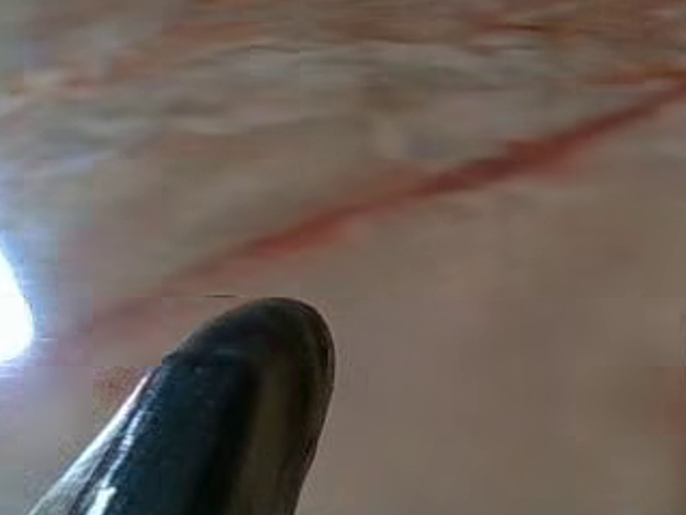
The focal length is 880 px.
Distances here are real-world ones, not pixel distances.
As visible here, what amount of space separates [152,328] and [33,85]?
0.546 feet

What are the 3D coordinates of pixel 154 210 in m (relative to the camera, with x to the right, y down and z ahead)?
(-0.057, -0.014, 0.270)

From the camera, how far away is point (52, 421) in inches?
8.08

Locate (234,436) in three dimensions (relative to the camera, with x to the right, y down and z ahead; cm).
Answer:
(-0.9, 1.4, 7.0)

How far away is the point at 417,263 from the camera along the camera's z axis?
0.23 metres

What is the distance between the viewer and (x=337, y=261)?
239 mm

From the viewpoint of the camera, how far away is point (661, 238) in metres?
0.23

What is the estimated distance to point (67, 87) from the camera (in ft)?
1.13

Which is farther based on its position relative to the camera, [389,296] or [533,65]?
[533,65]

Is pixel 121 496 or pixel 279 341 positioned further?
pixel 279 341

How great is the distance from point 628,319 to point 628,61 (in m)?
0.14

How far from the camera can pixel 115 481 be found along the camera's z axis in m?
0.07

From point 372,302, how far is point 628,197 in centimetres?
8.5

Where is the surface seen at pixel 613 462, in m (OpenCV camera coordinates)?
(0.057, 0.043, 0.175)

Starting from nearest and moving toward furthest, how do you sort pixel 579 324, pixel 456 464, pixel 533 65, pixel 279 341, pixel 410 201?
pixel 279 341, pixel 456 464, pixel 579 324, pixel 410 201, pixel 533 65

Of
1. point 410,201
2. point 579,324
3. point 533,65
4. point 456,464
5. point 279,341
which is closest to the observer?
point 279,341

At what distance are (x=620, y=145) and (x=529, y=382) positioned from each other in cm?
10.9

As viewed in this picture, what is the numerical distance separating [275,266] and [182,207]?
1.76 inches

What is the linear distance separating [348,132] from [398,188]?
40 millimetres

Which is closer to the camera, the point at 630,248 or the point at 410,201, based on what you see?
the point at 630,248

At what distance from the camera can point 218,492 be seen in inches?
2.59

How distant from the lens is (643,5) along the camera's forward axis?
0.35m

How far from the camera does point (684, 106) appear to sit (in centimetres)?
28.4
